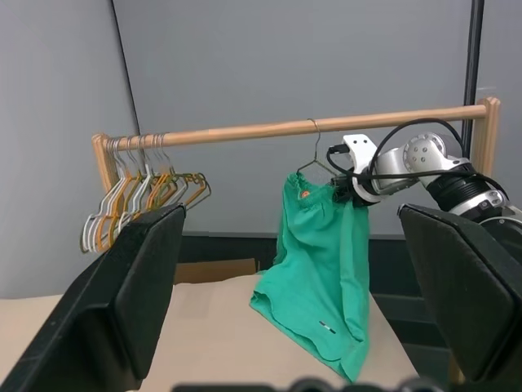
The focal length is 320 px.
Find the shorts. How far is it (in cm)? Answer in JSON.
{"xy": [320, 269], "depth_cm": 59.2}
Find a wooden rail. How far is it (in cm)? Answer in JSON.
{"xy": [293, 129], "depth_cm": 60.0}
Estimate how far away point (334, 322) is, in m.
0.52
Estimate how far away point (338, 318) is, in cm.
52.2
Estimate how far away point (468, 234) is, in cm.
7.5
